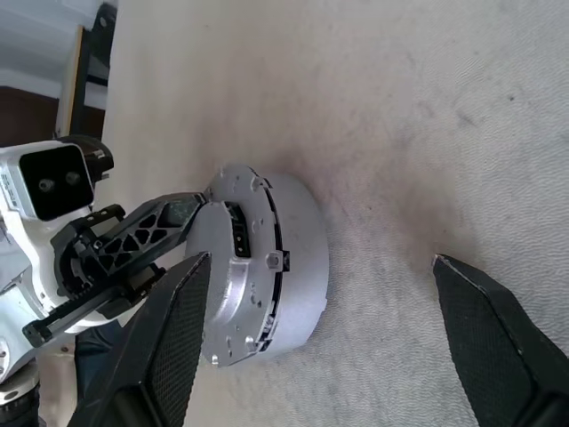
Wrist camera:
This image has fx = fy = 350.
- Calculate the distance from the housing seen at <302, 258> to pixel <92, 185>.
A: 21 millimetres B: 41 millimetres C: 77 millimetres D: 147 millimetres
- D: 147 millimetres
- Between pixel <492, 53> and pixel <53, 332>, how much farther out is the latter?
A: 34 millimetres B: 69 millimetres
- B: 69 millimetres
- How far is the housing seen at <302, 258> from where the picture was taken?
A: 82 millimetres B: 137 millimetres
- B: 137 millimetres
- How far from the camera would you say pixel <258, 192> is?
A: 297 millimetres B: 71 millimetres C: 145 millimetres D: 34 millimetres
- C: 145 millimetres
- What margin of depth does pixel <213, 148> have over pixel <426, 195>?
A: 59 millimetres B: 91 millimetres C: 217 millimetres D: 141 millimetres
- D: 141 millimetres
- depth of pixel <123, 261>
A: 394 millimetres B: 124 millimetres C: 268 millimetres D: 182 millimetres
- D: 182 millimetres
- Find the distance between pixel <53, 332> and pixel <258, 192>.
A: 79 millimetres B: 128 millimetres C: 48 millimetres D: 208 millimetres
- B: 128 millimetres
